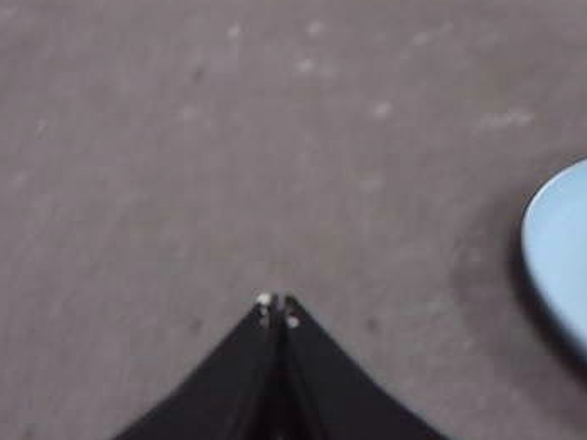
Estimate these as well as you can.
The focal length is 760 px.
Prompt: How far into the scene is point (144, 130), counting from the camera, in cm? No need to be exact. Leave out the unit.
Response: 46

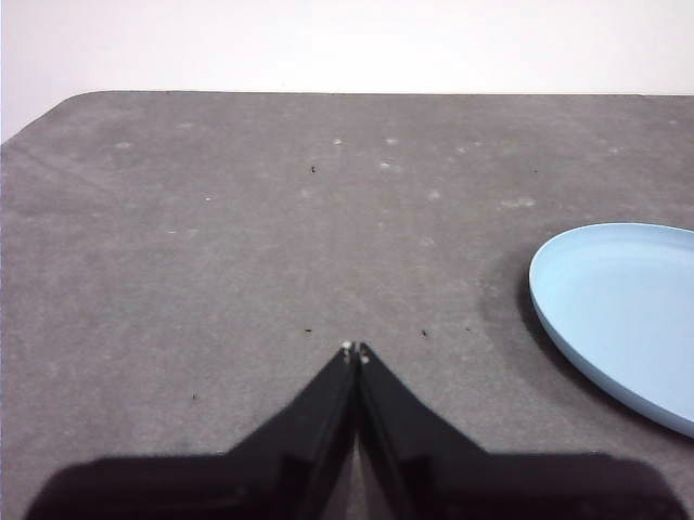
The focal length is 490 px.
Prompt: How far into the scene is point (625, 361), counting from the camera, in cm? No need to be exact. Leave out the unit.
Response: 29

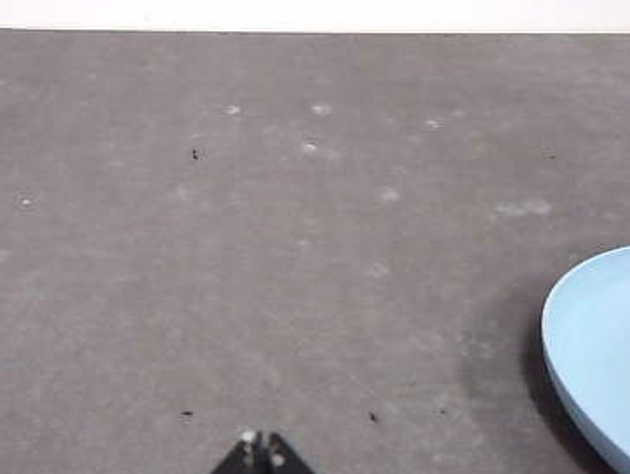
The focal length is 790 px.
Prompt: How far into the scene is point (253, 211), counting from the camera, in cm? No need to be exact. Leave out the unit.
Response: 45

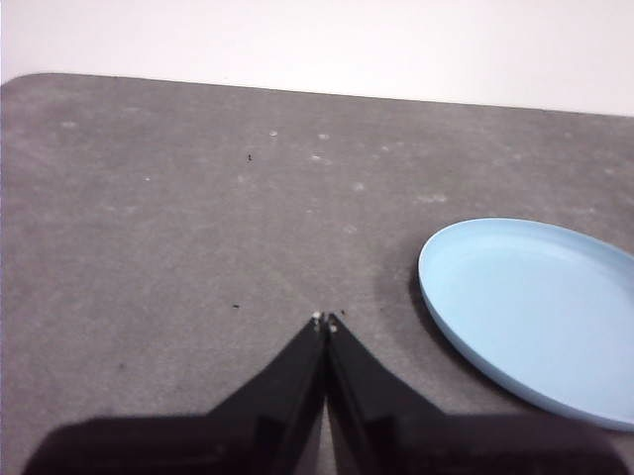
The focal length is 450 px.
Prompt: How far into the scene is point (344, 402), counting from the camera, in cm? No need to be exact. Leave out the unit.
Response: 9

